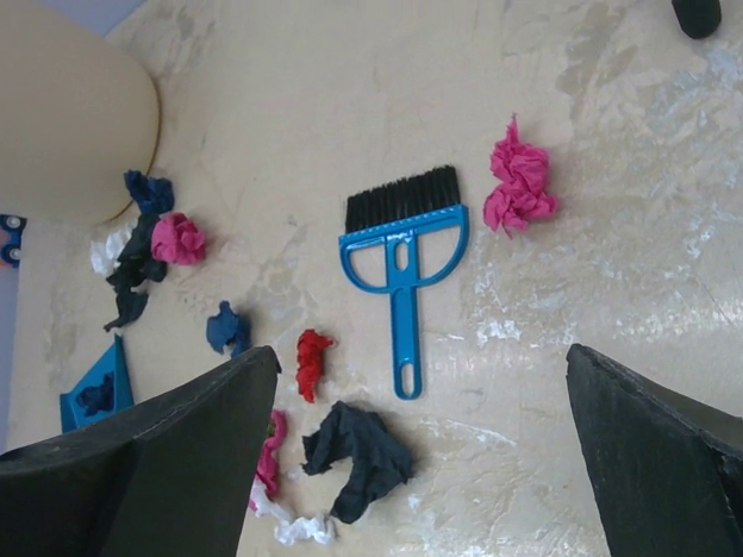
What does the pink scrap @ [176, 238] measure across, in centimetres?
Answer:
Best guess: 5.3 cm.
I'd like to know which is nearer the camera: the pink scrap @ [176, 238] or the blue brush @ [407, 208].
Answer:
The blue brush, I think.
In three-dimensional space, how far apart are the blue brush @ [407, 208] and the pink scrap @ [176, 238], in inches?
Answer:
They're about 9.2 in apart.
